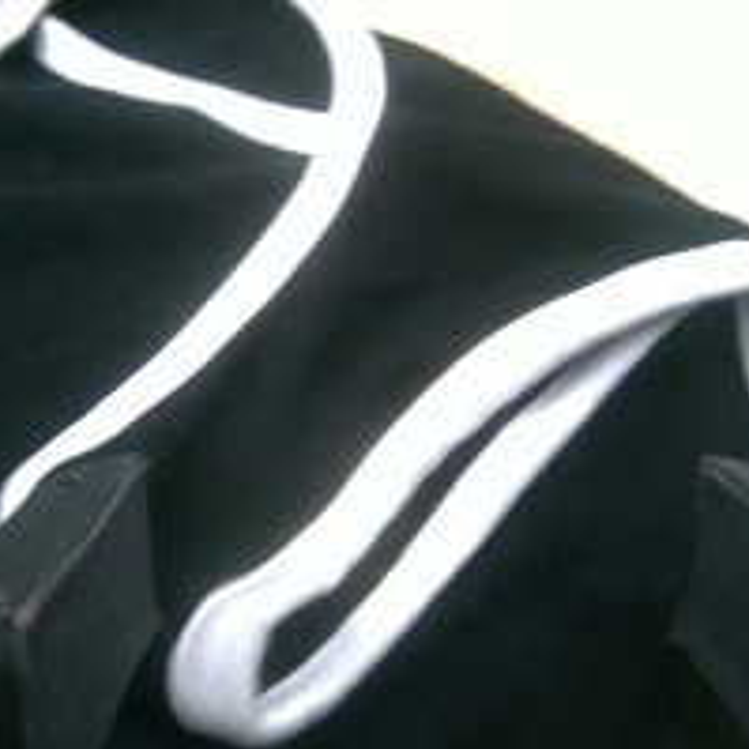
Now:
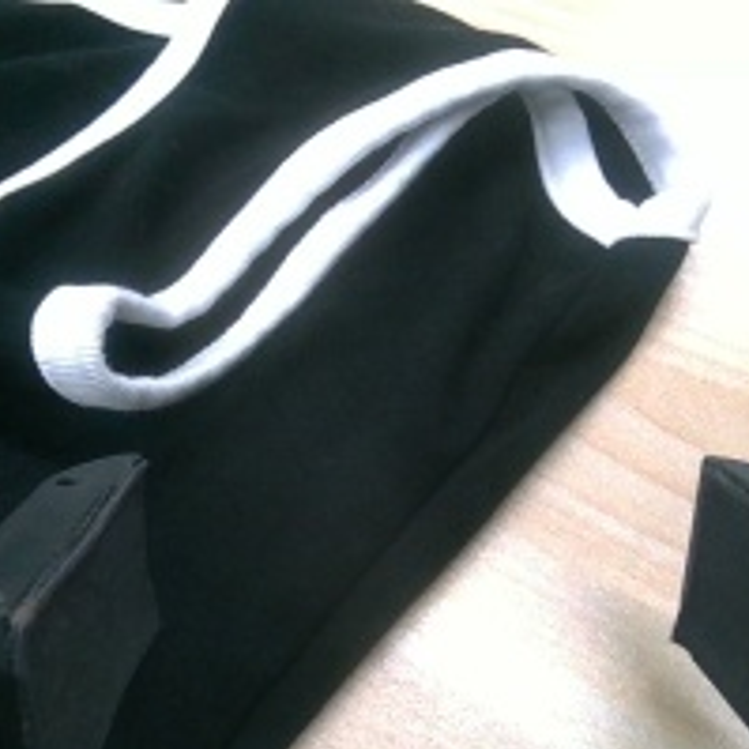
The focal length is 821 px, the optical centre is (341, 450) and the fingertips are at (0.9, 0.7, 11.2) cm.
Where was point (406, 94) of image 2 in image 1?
[606, 288]
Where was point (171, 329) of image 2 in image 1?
[330, 591]
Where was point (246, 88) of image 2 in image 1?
[406, 244]
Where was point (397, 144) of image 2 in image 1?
[594, 351]
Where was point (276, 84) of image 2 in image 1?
[443, 242]
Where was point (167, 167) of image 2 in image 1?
[314, 348]
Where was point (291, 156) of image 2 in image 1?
[466, 357]
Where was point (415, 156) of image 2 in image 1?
[614, 365]
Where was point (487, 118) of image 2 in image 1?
[694, 319]
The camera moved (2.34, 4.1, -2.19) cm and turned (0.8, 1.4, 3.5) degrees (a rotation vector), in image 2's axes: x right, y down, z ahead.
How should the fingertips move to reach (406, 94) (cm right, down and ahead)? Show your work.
In image 1: (606, 288)
Lens distortion: small
With the camera's turn undone = (606, 288) rotated by (-0.8, -1.4, -3.5) degrees = (573, 286)
Parallax in y = 286 - 94 = 192 px
Pixels from centre = 286 - 450 = -164 px
Depth = (focal length * move down - pixels from centre * move ahead) / parallax = (821 * 4.1 - (-164) * (-2.19)) / 192 = (3366.1 - 359.16) / 192 = 3006.94 / 192 = 15.7 cm
Right of the camera = (x - centre x) * depth / focal length = (406 - 341) * 15.7 / 821 = 1.2 cm
Down from the camera = (y - centre y) * depth / focal length = (94 - 450) * 15.7 / 821 = -6.8 cm
Offset = (right, down, depth) - fingertips = (1.2, -6.8, 15.7) - (0.9, 0.7, 11.2) = (0.3, -7.5, 4.5) cm
Between the fingers? no
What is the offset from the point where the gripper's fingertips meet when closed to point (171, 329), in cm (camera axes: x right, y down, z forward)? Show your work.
In image 1: (330, 591)
Lens distortion: small
With the camera's turn undone = (330, 591) rotated by (-0.8, -1.4, -3.5) degrees = (319, 604)
Parallax in y = 604 - 329 = 275 px
Pixels from centre = 604 - 450 = 154 px
Depth = (focal length * move down - pixels from centre * move ahead) / parallax = (821 * 4.1 - 154 * (-2.19)) / 275 = (3366.1 - (-337.26)) / 275 = 3703.36 / 275 = 13.5 cm
Right of the camera = (x - centre x) * depth / focal length = (171 - 341) * 13.5 / 821 = -2.8 cm
Down from the camera = (y - centre y) * depth / focal length = (329 - 450) * 13.5 / 821 = -2.0 cm
Offset = (right, down, depth) - fingertips = (-2.8, -2.0, 13.5) - (0.9, 0.7, 11.2) = (-3.7, -2.7, 2.3) cm
Between the fingers? no
